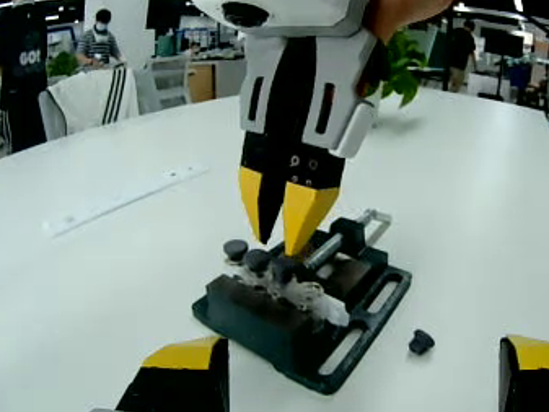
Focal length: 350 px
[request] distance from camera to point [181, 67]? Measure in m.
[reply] Roughly 3.091 meters
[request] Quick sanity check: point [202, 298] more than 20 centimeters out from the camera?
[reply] Yes
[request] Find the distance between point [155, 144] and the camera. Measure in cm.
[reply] Roughly 75.8 centimeters
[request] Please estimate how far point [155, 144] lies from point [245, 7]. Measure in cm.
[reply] Roughly 67.7 centimeters
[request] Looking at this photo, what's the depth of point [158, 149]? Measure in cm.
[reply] Roughly 72.2 centimeters
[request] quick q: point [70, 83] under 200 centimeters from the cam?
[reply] Yes
